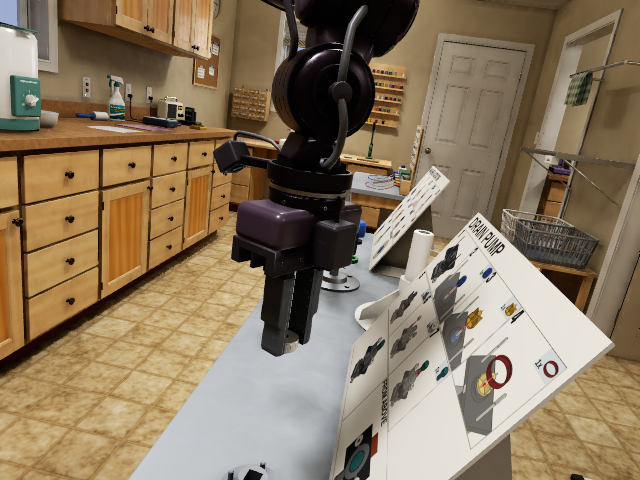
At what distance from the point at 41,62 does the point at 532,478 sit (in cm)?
291.5

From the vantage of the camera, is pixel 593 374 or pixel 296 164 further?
pixel 593 374

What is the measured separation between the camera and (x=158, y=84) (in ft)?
11.448

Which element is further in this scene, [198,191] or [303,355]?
[198,191]

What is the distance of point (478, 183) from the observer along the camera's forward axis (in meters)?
4.847

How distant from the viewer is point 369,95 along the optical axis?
324 mm

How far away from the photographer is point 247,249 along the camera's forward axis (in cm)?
33.7

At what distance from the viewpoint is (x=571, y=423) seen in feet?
6.403

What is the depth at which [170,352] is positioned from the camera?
2031mm

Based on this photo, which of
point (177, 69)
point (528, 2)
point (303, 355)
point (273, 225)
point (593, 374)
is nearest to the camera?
point (273, 225)

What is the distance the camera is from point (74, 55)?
8.333ft

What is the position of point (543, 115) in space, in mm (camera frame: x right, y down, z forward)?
(2104, -1172, 4188)

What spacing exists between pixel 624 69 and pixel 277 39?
10.728 feet

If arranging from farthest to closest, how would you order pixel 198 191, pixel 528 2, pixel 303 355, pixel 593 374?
pixel 528 2
pixel 198 191
pixel 593 374
pixel 303 355

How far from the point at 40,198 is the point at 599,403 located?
2617 mm

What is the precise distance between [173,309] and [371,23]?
7.704 feet

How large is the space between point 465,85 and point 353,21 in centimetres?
479.4

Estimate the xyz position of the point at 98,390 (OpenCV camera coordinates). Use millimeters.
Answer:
(-851, 578, 1710)

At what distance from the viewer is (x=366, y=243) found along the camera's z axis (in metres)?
1.426

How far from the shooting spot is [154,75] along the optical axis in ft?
11.184

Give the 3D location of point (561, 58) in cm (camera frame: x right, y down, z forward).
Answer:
(214.5, -161.2, 395.2)

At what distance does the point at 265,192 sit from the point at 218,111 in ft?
3.401

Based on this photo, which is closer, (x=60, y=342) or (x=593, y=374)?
(x=60, y=342)
